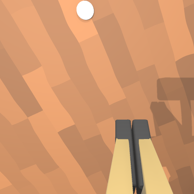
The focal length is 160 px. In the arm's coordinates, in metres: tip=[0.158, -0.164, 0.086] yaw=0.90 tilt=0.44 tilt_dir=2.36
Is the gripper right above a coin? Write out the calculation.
Coin: pixel (85, 10)
Where the gripper would land: (116, 80)
Error right in the picture ≈ -0.043 m
Error up in the picture ≈ 0.099 m
Picture right, in the arm's axes = (cos(yaw), sin(yaw)) = (cos(0.90), sin(0.90)) = (0.622, 0.783)
Picture up, in the arm's axes = (-sin(yaw), cos(yaw)) = (-0.783, 0.622)
Move = error right × picture right + error up × picture up = -0.043 × (0.622, 0.783) + 0.099 × (-0.783, 0.622) = (-0.104, 0.028) m
Target = tip + move = (0.158, -0.164) + (-0.104, 0.028) = (0.054, -0.136) m
Distance to move = √((-0.104)² + 0.028²) = 0.108 m
Lined up (within 0.02 m)? 0.108 ≥ 0.02, so no
